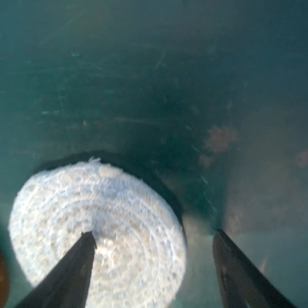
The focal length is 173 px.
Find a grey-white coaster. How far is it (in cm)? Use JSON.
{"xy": [115, 213], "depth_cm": 9.6}
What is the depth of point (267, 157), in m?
0.087
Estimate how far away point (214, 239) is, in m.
0.093
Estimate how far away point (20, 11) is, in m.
0.084
